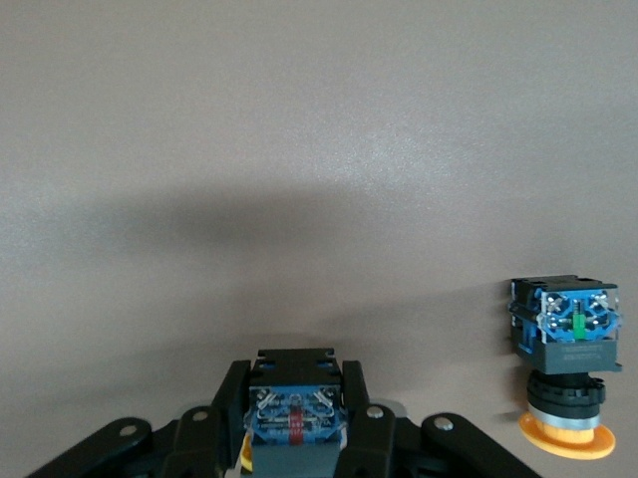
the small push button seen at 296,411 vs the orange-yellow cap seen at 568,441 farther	the orange-yellow cap
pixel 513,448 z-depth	0.20 meters
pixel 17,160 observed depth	0.18 meters
